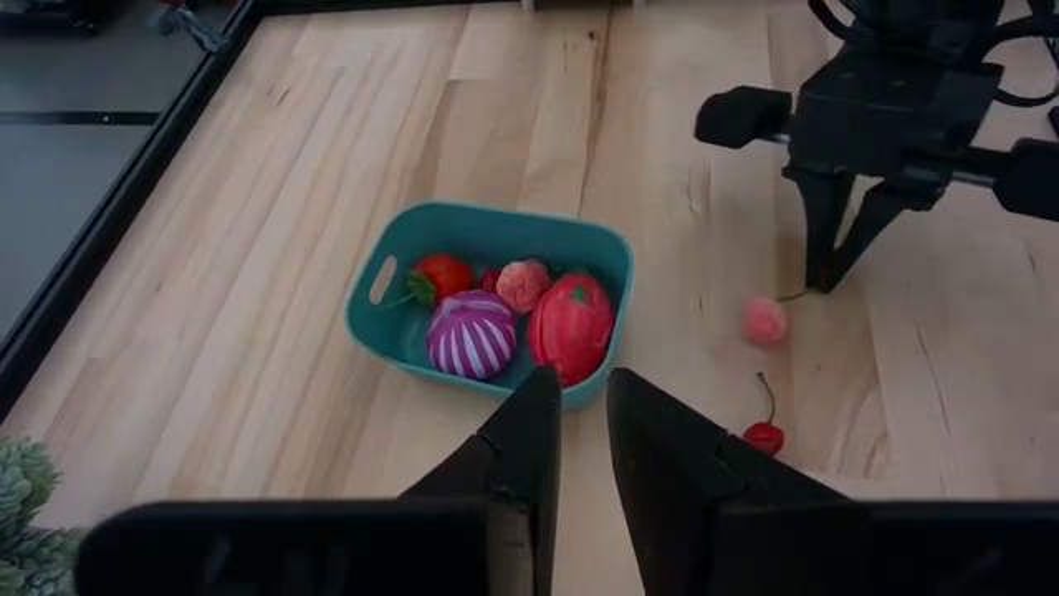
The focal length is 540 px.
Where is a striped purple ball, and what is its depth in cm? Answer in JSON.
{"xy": [475, 331], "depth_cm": 30.6}
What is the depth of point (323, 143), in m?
0.479
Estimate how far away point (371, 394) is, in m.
0.343
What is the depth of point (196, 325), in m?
0.392
